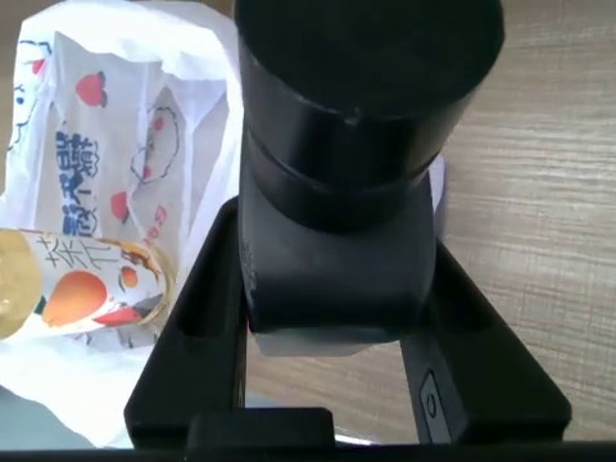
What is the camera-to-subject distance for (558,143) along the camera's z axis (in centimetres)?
24.8

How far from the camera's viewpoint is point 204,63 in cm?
32.3

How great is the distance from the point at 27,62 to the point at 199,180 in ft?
0.511

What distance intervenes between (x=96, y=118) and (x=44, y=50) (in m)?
0.069

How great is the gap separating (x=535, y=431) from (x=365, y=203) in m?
0.046

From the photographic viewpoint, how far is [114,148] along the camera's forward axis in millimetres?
370

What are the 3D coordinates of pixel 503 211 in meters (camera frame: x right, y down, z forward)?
(0.114, -0.012, 0.254)

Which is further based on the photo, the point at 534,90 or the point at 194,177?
the point at 194,177

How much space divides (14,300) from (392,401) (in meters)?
0.231

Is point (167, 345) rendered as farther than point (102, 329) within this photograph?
No

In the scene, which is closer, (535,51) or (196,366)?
(196,366)

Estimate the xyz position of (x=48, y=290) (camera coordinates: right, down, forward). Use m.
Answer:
(-0.155, 0.036, 0.241)

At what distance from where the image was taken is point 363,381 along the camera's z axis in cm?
27.4

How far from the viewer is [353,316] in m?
0.081

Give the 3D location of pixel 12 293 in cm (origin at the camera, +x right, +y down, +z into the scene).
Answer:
(-16.7, 3.5, 22.5)

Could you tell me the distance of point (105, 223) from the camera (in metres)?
0.376

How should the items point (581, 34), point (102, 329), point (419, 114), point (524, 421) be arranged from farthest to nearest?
point (102, 329)
point (581, 34)
point (524, 421)
point (419, 114)

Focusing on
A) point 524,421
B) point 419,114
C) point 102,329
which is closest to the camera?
point 419,114

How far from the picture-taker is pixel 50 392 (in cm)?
27.8

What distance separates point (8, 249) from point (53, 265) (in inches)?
1.02

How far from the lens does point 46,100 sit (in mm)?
323

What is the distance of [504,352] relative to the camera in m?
0.082

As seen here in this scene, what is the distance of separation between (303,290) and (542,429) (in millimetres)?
45
